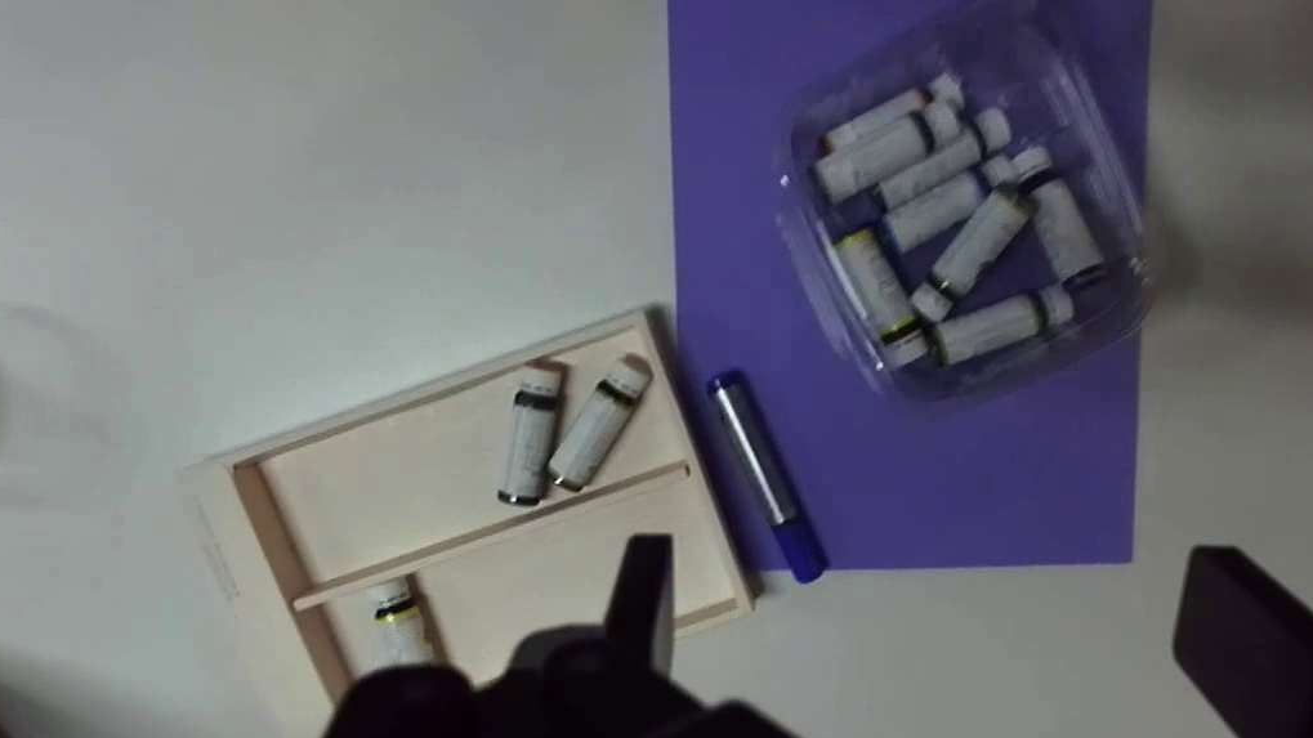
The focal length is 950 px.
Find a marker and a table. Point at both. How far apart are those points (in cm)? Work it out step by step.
Marker: at (762, 465), depth: about 52.7 cm
Table: at (183, 195), depth: about 53.4 cm
Gap in the image plane: about 36.1 cm
Depth gap = 53.4 - 52.7 = 0.7 cm
Straight-line distance = sqrt(gap in the image plane^2 + depth gap^2) = sqrt(36.1^2 + 0.7^2) = 36.1 cm
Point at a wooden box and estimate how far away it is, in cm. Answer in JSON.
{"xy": [364, 515], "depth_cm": 55.2}
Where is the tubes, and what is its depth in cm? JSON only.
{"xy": [531, 434], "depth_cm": 52.0}
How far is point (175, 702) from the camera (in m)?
0.575
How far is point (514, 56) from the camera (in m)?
0.519
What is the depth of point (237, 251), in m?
0.538
